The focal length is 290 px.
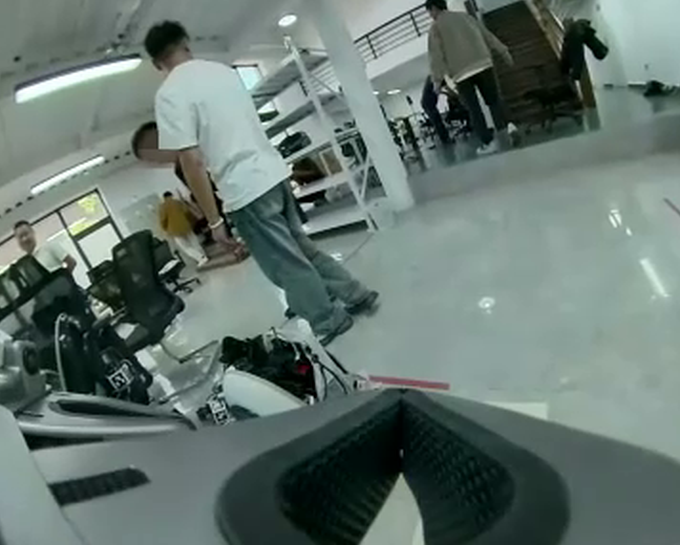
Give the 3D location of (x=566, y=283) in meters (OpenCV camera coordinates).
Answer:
(0.952, 0.063, 0.990)

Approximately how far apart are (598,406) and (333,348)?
3.842ft

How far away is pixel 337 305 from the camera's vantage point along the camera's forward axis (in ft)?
5.030

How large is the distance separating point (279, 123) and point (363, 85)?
966mm

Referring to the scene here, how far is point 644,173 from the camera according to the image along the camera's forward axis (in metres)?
1.269

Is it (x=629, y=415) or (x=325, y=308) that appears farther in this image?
(x=325, y=308)

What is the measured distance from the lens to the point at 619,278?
0.828 m

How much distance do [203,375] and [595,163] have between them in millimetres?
3489

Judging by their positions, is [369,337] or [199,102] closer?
[199,102]

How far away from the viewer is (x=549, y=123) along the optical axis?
8.217 feet

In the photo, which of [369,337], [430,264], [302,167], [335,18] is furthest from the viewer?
[302,167]

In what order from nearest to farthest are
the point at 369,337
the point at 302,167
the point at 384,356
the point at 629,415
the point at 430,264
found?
the point at 629,415 → the point at 384,356 → the point at 369,337 → the point at 430,264 → the point at 302,167

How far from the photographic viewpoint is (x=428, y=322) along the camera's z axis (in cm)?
128.2

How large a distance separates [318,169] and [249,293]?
81.82 inches

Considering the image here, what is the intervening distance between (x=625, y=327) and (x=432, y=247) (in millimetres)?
1352

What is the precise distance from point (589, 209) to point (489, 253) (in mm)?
722

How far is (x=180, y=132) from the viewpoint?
3.489 feet

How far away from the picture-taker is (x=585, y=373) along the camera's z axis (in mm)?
658

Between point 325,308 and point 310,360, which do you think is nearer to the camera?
point 310,360

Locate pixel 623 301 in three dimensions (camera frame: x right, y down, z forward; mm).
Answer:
(1026, 127, 745)

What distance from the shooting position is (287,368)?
1.008 meters

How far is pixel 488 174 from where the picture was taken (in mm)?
2444

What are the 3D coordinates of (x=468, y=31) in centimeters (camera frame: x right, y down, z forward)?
(110.8, -227.0, 199.7)
